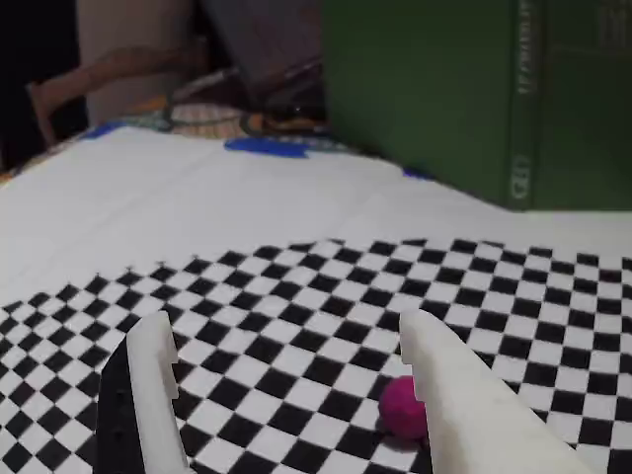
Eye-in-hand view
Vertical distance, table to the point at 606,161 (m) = 0.052
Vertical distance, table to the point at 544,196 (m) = 0.016
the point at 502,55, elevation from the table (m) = 0.139
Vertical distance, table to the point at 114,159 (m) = 0.000
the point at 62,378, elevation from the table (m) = 0.000
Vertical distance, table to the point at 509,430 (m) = 0.156
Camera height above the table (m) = 0.220
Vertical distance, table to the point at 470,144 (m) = 0.050
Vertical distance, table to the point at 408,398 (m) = 0.029
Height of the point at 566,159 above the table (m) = 0.052
